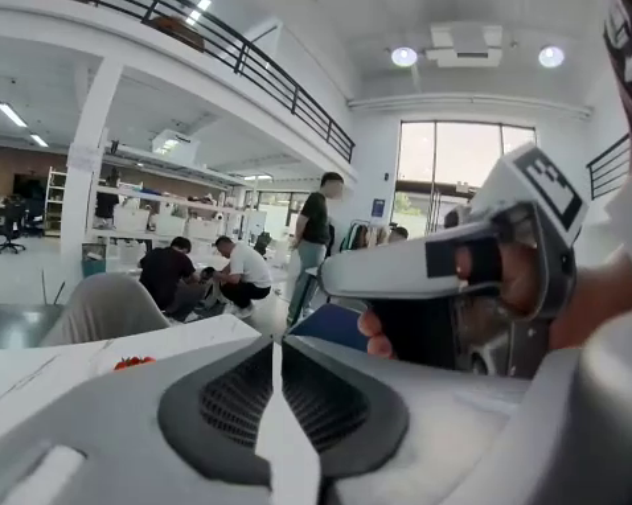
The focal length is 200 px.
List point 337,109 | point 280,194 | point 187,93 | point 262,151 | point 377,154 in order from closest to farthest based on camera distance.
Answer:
point 187,93 < point 262,151 < point 337,109 < point 377,154 < point 280,194

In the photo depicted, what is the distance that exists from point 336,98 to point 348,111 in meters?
0.713

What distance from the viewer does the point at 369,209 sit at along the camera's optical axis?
5.172 metres

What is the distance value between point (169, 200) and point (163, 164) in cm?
53.4

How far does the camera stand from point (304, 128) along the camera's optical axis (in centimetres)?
304.2

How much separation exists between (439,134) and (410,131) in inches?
30.74

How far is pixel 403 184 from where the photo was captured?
16.256 feet

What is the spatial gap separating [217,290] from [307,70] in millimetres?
4563

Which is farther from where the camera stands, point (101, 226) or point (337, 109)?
point (337, 109)

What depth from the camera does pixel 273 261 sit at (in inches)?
240.32

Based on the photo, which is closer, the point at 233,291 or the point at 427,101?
the point at 233,291

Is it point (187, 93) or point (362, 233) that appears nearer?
point (187, 93)

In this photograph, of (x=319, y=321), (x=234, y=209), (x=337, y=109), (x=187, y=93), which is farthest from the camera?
(x=337, y=109)

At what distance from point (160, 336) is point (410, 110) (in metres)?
6.693

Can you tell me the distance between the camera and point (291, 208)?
6.455 metres

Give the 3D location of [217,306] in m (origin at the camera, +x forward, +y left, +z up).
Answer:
(2.026, 1.083, -0.618)

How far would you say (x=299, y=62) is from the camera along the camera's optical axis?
307.0 centimetres

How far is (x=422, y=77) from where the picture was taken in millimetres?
4101

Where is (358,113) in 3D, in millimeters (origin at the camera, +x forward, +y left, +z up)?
(5229, -1415, 4107)

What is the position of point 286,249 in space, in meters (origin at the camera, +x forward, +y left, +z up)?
(6.012, 0.897, 0.098)

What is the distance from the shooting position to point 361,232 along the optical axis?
4875 millimetres

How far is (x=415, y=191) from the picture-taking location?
4.848 meters

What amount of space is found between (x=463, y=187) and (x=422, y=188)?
101.7 cm
